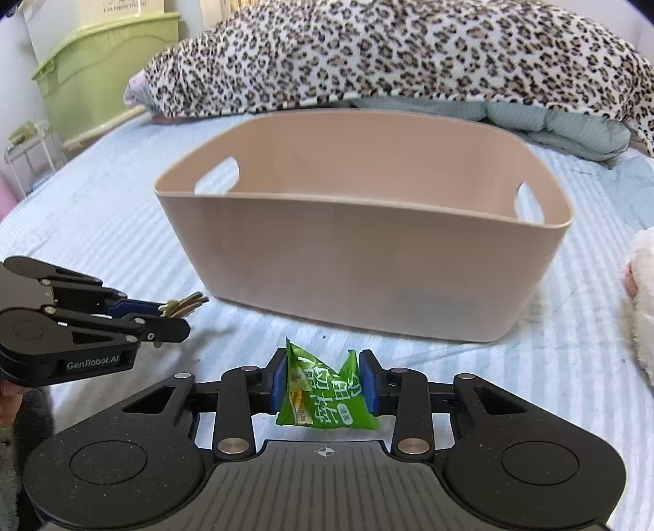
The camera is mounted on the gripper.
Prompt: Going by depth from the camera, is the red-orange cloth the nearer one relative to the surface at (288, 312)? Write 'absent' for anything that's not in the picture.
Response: absent

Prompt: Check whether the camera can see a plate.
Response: no

Prompt: At what distance from the camera does the surface at (460, 76) appear (millimetres)?
Response: 450 mm

Prompt: Point to the green snack packet, then give the depth in millimetres. Write 'absent' for anything that's not in the picture.
Response: (322, 393), 126 mm

